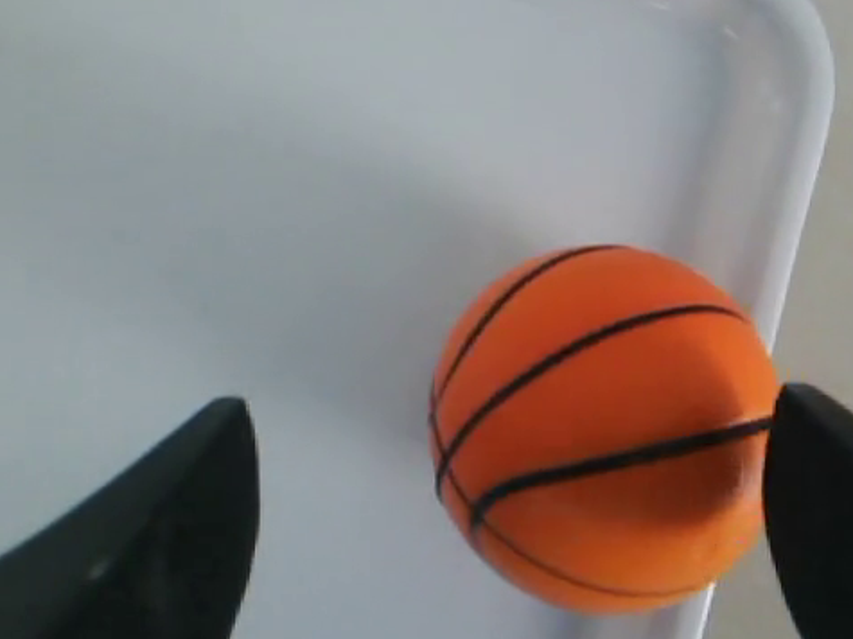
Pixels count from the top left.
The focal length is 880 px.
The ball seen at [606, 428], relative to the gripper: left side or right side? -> right
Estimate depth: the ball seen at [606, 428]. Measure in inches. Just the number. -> 4.9
